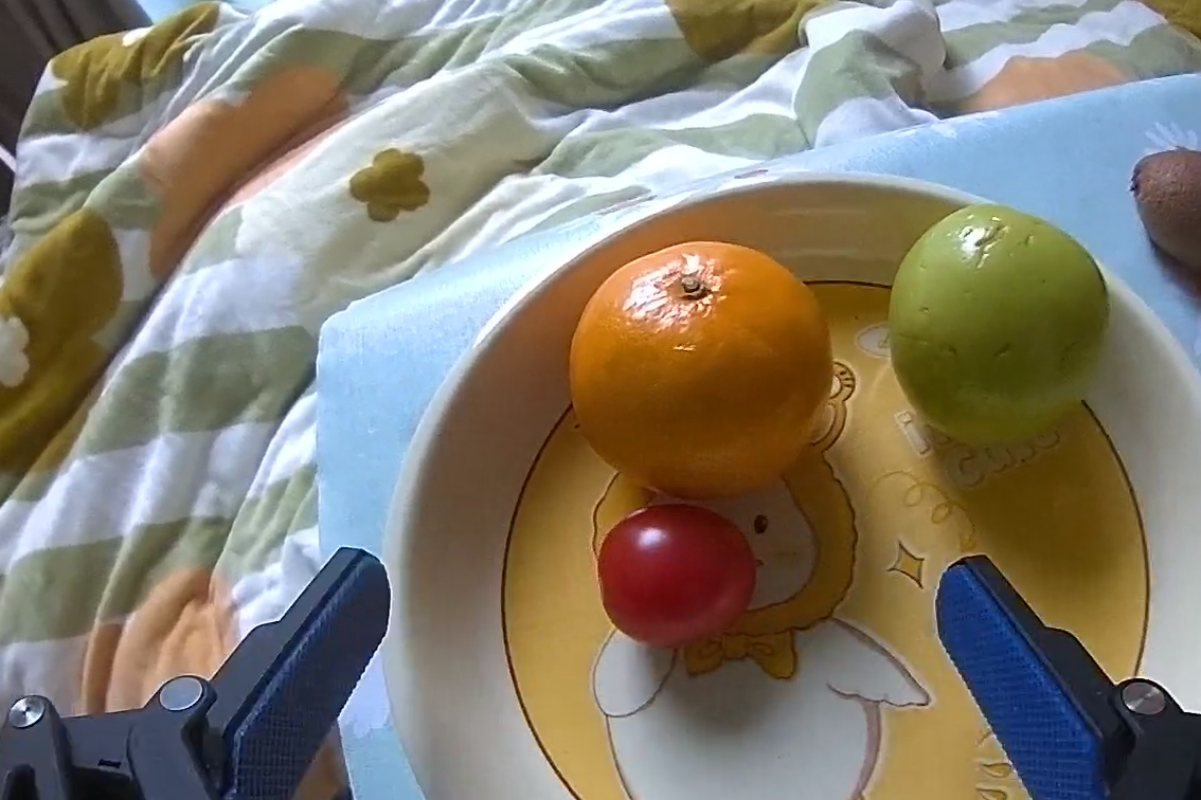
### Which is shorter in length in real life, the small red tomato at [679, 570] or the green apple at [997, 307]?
small red tomato

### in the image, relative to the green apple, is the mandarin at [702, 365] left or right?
left

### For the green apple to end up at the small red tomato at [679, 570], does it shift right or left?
left

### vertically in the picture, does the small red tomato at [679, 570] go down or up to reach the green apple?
up

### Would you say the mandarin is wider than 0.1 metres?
No

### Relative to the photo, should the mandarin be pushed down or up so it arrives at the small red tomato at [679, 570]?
down

